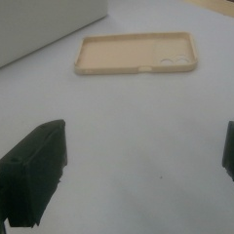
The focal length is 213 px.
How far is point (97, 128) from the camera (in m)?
0.232
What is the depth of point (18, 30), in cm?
29.4
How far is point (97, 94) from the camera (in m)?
0.263
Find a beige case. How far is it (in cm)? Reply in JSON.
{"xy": [136, 54], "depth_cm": 30.3}
